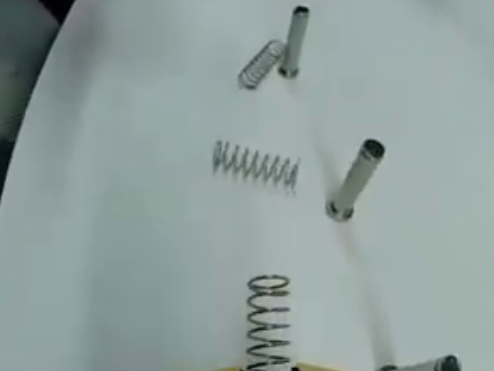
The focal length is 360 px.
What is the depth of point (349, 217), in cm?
20.6
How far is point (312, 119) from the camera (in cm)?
24.3
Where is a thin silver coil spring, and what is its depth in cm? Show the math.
Pixel: (236, 160)
Edges: (213, 155), (297, 176)
Apparent size = √((297 − 213)² + (176 − 155)²) = 87 px
Physical size ≈ 5.3 cm
Depth = focal length × physical size ÷ apparent size = 360 × 5.3 ÷ 87 = 21.9 cm
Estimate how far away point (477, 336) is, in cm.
17.6
